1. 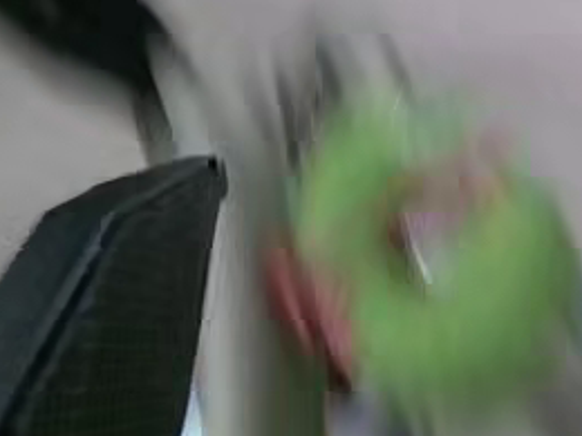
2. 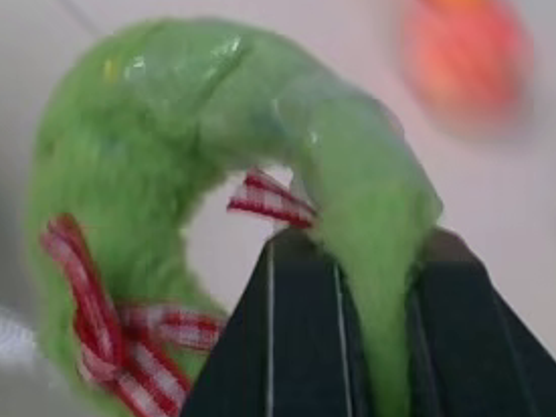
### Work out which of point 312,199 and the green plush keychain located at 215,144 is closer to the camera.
Point 312,199

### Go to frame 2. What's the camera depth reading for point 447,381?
6.5 cm

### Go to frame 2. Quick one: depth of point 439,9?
44.4 cm

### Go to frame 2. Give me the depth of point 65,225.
11.6 cm

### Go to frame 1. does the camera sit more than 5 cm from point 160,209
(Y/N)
Y

